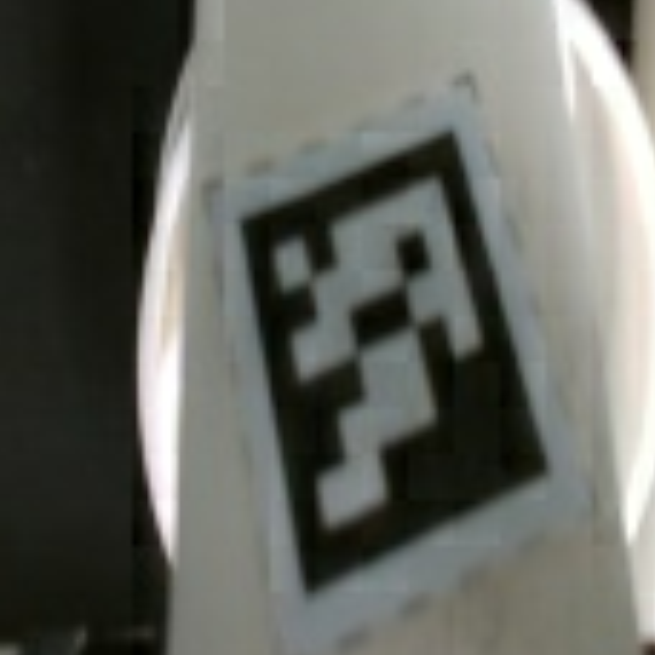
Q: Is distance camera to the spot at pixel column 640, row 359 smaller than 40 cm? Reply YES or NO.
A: YES
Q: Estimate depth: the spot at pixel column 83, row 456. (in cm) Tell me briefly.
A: Looks like 20.3 cm.
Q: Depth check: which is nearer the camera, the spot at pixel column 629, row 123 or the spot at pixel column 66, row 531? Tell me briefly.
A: Going with the spot at pixel column 629, row 123.
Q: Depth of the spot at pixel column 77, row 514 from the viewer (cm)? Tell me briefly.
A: It's roughly 20.7 cm from the lens.
